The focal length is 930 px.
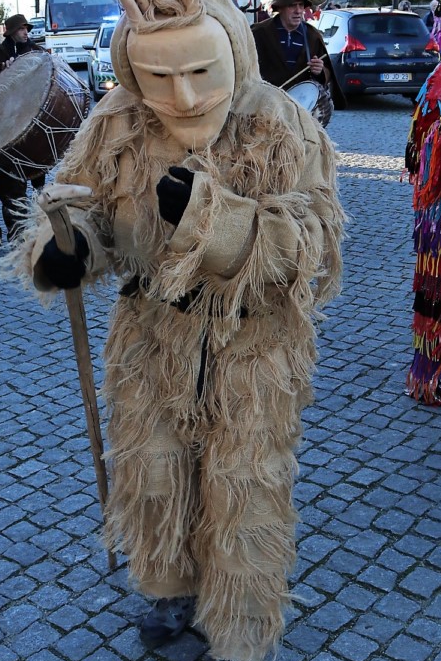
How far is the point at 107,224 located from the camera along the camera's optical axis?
2.65m

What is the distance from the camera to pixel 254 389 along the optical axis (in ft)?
8.33

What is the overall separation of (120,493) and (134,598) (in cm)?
62

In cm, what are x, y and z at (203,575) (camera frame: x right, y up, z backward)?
(-5, -72, -276)

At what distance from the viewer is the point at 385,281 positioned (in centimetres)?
656

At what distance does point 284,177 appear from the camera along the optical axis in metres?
2.41

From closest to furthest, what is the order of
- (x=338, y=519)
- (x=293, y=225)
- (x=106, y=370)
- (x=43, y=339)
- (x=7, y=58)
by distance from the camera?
(x=293, y=225) → (x=106, y=370) → (x=338, y=519) → (x=43, y=339) → (x=7, y=58)

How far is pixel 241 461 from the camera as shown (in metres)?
2.57

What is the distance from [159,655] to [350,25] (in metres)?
12.9

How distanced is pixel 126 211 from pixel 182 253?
1.21 ft

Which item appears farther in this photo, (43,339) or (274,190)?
(43,339)

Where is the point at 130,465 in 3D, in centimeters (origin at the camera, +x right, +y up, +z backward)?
(-26, -39, -273)

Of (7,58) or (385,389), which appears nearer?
(385,389)

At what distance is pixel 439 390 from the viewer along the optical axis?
456 centimetres

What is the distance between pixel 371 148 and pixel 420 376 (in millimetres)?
7355

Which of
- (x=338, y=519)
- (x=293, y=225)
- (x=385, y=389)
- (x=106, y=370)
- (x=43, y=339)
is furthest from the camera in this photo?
(x=43, y=339)

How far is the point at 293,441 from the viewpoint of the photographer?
108 inches

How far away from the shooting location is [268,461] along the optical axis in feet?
8.59

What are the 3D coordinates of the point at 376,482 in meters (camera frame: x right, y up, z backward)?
(0.65, -0.64, -3.92)

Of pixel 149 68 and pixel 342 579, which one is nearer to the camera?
pixel 149 68

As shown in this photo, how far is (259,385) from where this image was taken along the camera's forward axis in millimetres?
2552

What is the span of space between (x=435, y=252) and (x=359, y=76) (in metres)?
10.4

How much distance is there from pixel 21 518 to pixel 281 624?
55.8 inches
